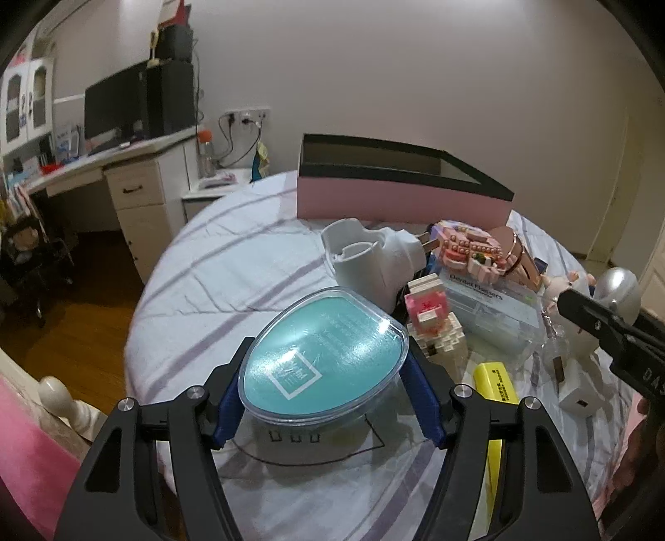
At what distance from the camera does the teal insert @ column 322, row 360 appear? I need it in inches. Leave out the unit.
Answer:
3.5
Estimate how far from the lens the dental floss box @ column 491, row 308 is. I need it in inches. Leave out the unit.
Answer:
4.9
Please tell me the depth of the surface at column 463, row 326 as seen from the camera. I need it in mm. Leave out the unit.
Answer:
135
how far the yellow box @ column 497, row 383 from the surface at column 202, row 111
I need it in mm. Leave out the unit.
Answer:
1527
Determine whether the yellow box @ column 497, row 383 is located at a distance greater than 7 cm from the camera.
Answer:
Yep.
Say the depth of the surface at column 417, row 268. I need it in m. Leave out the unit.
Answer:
0.143
